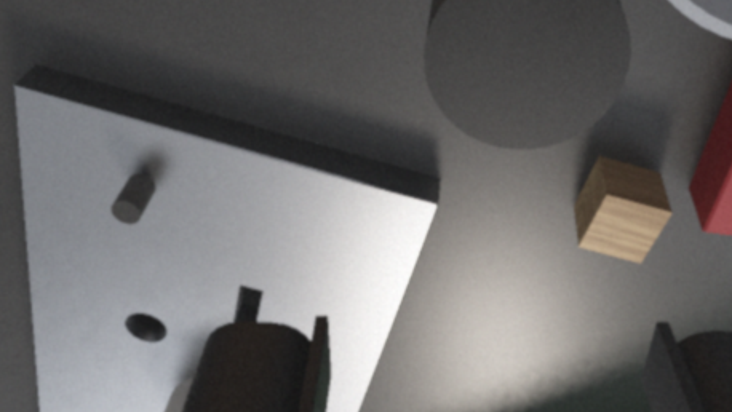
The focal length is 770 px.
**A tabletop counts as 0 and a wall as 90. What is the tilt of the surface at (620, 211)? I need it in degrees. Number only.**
0

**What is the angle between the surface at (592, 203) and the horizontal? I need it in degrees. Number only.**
89

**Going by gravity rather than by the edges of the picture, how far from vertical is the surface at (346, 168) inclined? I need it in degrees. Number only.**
0

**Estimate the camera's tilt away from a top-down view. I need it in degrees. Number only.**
38

